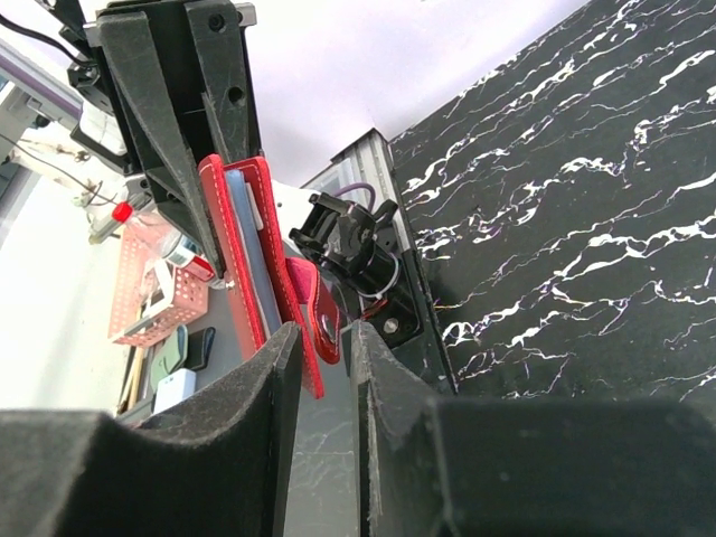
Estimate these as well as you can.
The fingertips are 0.331 meters off the table.
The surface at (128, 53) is 0.401 meters above the table.
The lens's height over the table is 0.429 meters.
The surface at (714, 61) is 0.000 meters above the table.
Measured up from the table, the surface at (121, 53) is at 0.403 meters.
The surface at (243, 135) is 0.346 meters above the table.
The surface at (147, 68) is 0.392 meters above the table.
